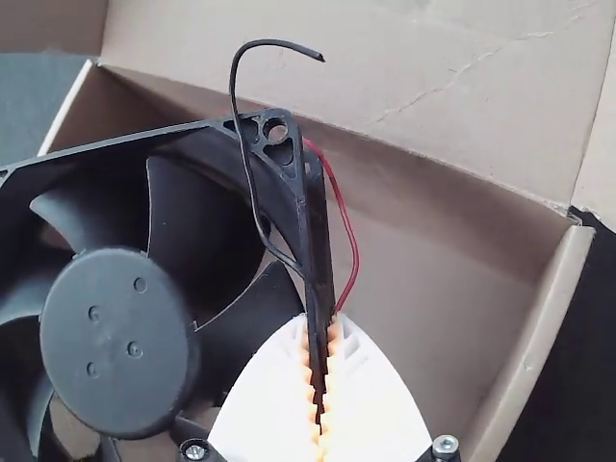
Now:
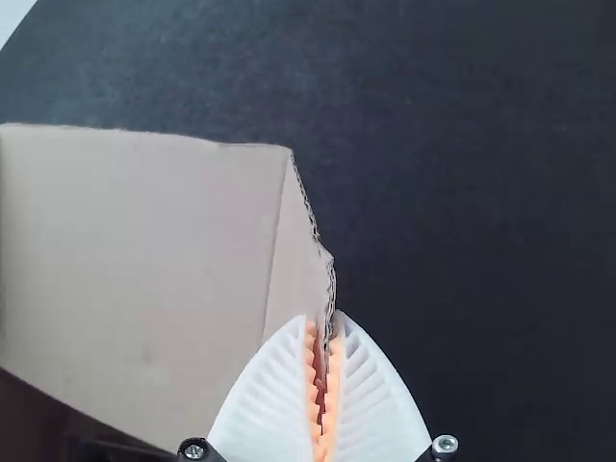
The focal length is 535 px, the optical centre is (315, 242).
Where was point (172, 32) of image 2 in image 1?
out of view
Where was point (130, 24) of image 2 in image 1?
out of view
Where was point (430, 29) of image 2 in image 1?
out of view
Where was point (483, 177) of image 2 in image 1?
out of view
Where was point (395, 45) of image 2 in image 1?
out of view
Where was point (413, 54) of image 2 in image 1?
out of view
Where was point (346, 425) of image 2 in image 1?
moved
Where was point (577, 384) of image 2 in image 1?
out of view
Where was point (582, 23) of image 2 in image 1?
out of view
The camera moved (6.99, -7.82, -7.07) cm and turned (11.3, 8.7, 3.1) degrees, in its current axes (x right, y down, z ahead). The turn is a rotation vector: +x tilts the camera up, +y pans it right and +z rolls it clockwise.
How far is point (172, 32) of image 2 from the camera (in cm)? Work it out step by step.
Match in image 1: out of view, so can't triangulate
Depth by eye ≈ 44.6 cm
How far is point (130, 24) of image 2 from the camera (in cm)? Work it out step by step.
Match in image 1: out of view, so can't triangulate
Depth by eye ≈ 47.0 cm
